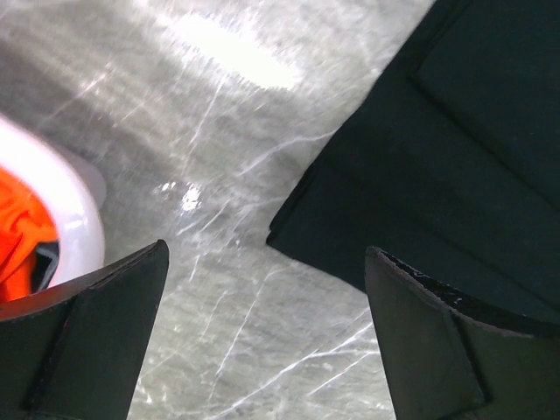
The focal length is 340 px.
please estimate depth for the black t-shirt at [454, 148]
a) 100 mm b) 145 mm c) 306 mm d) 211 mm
d
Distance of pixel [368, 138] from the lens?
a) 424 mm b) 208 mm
b
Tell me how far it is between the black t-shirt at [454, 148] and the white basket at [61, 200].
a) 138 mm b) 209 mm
b
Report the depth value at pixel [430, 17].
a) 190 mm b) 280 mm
a
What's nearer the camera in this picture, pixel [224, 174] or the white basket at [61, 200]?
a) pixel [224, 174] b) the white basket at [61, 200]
b
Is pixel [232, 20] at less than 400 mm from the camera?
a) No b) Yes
b
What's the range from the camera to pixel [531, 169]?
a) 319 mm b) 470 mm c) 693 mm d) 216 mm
d
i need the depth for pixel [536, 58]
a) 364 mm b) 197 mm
b
